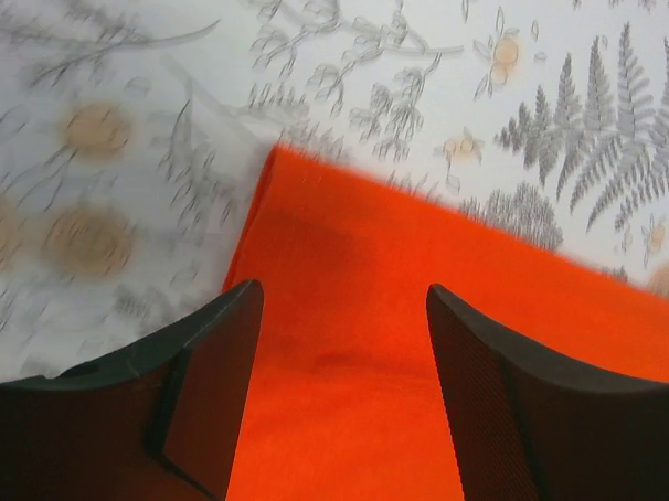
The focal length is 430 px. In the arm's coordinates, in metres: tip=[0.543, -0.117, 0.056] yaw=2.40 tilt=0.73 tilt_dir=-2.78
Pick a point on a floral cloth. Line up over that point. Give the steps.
Floral cloth: at (533, 103)
Going straight down, the gripper lands at: (313, 267)
Error right in the picture ~ 0.106 m
Error up in the picture ~ 0.068 m
Picture right, in the arm's axes = (cos(yaw), sin(yaw)) = (cos(2.40), sin(2.40)) = (-0.737, 0.675)
Picture up, in the arm's axes = (-sin(yaw), cos(yaw)) = (-0.675, -0.737)
Move = error right * picture right + error up * picture up = 0.106 * (-0.737, 0.675) + 0.068 * (-0.675, -0.737) = (-0.124, 0.021) m
Target = tip + move = (0.543, -0.117) + (-0.124, 0.021) = (0.419, -0.096) m
Distance to move = sqrt((-0.124)**2 + 0.021**2) = 0.126 m
Lined up to begin with (within 0.02 m)? 0.126 >= 0.02, so no
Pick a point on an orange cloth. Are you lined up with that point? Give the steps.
Orange cloth: at (344, 420)
Going straight down, the gripper lands at: (313, 267)
Error right in the picture ~ 0.016 m
Error up in the picture ~ -0.080 m
Picture right, in the arm's axes = (cos(yaw), sin(yaw)) = (cos(2.40), sin(2.40)) = (-0.737, 0.675)
Picture up, in the arm's axes = (-sin(yaw), cos(yaw)) = (-0.675, -0.737)
Move = error right * picture right + error up * picture up = 0.016 * (-0.737, 0.675) + (-0.080) * (-0.675, -0.737) = (0.042, 0.070) m
Target = tip + move = (0.543, -0.117) + (0.042, 0.070) = (0.585, -0.047) m
Distance to move = sqrt(0.042**2 + 0.070**2) = 0.082 m
Lined up (within 0.02 m)? 0.082 >= 0.02, so no
